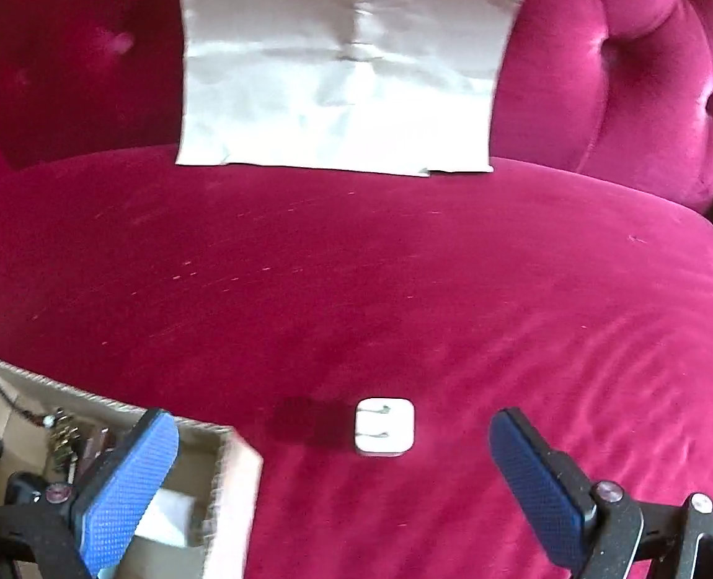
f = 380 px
the box at [229, 497] vs the small white plug at [384, 427] farther - The small white plug
the spot at pixel [498, 329] vs the spot at pixel [99, 179] farther - The spot at pixel [99, 179]
the spot at pixel [165, 524] vs the spot at pixel [203, 106] farther - The spot at pixel [203, 106]
the spot at pixel [377, 75] vs the spot at pixel [110, 441] farther - The spot at pixel [377, 75]
distance from camera to the spot at pixel [405, 506] - 7.2 in
